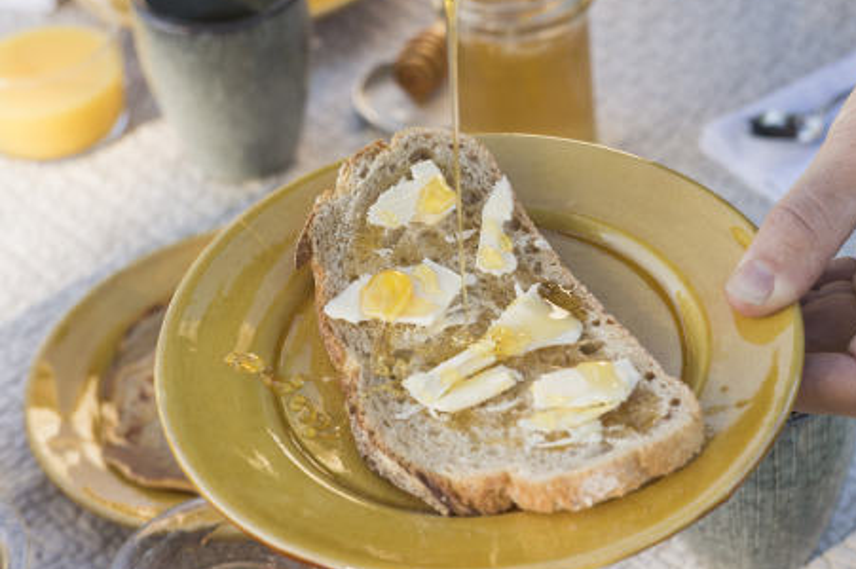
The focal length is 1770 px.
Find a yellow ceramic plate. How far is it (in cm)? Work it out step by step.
Position in the image: (317, 456)
Edges: (169, 439), (796, 313)
Apparent size = sqrt((796 - 169)**2 + (439 - 313)**2) = 640 px
Real size ~ 21.7 cm
Distance from the camera = focal length * real size / apparent size = 1770 * 21.7 / 640 = 60.0 cm
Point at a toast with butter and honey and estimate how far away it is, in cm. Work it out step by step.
Position in the image: (479, 342)
Edges: (338, 175), (619, 494)
Apparent size = sqrt((619 - 338)**2 + (494 - 175)**2) = 425 px
Real size ~ 14.8 cm
Distance from the camera = focal length * real size / apparent size = 1770 * 14.8 / 425 = 61.6 cm
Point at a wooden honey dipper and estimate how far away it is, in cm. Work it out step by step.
Position in the image: (422, 63)
Edges: (412, 99), (437, 23)
Apparent size = sqrt((437 - 412)**2 + (99 - 23)**2) = 80 px
Real size ~ 4.0 cm
Distance from the camera = focal length * real size / apparent size = 1770 * 4.0 / 80 = 88.5 cm
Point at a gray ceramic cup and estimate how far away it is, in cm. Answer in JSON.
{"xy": [779, 503], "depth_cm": 65.3}
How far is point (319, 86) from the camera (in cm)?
95.3
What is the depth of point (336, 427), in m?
0.61
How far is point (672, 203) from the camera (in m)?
0.65
